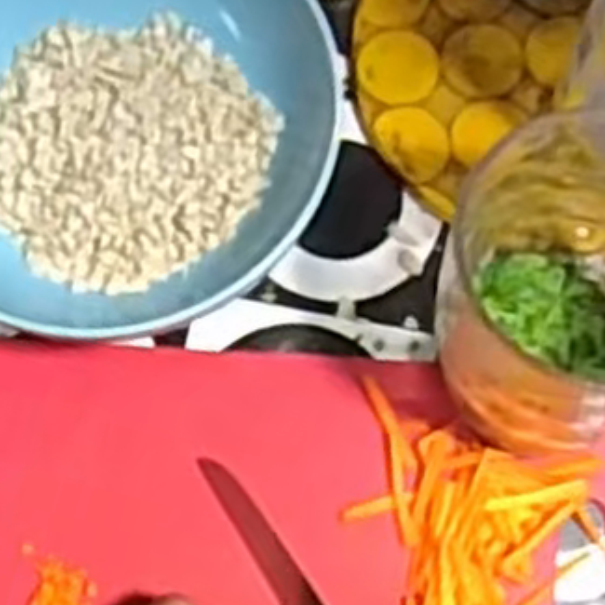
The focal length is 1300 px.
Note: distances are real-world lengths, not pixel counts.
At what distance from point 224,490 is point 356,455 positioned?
0.171ft

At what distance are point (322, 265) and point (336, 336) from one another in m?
0.029

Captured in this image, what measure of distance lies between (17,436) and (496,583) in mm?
189

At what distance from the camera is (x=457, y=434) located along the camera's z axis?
499mm

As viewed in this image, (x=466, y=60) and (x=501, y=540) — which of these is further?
(x=466, y=60)

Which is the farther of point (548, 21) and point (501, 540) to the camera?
point (548, 21)

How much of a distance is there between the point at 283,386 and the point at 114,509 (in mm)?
80

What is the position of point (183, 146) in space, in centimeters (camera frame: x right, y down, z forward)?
(-4.6, -6.1, 50.4)

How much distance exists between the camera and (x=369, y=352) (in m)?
0.519

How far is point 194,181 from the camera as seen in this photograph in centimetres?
50.4

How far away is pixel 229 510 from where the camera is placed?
0.494 metres

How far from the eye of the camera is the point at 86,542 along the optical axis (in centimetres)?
49.3

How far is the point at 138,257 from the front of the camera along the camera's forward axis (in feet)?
1.643

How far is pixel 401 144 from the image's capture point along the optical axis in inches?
20.88

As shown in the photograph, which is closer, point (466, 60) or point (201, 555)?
point (201, 555)

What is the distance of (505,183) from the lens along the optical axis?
1.465 feet

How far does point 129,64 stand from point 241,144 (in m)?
0.057

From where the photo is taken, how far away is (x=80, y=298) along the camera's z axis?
500 millimetres

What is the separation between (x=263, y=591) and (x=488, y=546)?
85mm

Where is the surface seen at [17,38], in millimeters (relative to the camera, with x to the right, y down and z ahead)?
(-114, -105, 514)

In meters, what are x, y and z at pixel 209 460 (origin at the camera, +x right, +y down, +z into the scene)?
(-0.036, 0.061, 0.500)
